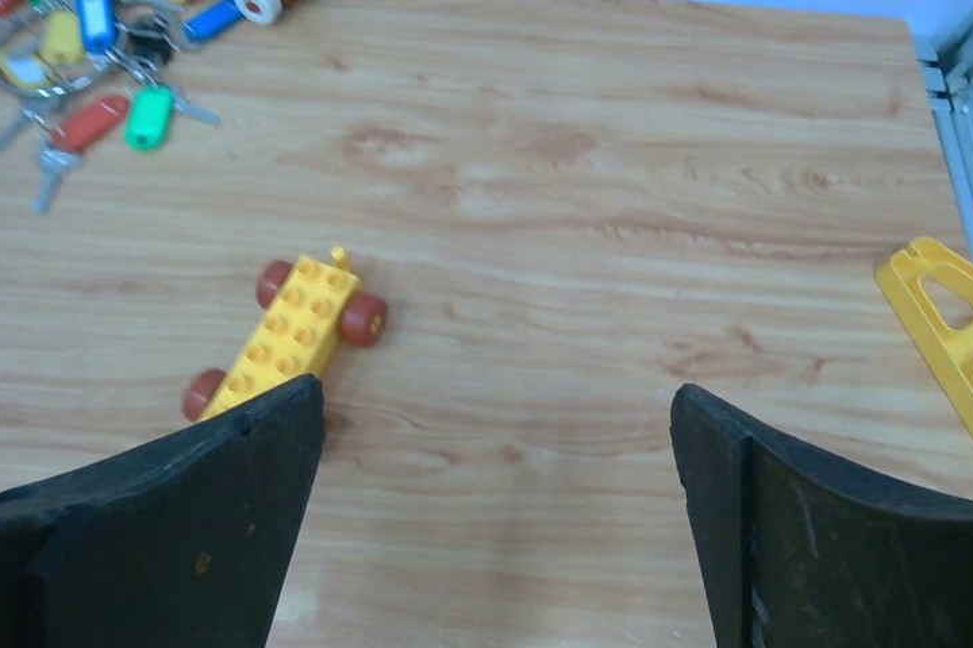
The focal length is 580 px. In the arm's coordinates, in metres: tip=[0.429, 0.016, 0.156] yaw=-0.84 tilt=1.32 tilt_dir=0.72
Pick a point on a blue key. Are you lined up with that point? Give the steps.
Blue key: at (97, 39)
Spot straight below the gripper: (496, 485)
Gap right in the picture ≈ -0.261 m
Gap up in the picture ≈ 0.274 m
Picture right, in the arm's axes = (cos(yaw), sin(yaw)) = (cos(-0.84), sin(-0.84)) = (0.667, -0.745)
Picture up, in the arm's axes = (-sin(yaw), cos(yaw)) = (0.745, 0.667)
Move = gap right × picture right + gap up × picture up = -0.261 × (0.667, -0.745) + 0.274 × (0.745, 0.667) = (0.030, 0.377) m
New position = tip + move = (0.429, 0.016) + (0.030, 0.377) = (0.459, 0.393) m
Length of the move = √(0.030² + 0.377²) = 0.378 m
Lined up (within 0.02 m)? 0.378 ≥ 0.02, so no
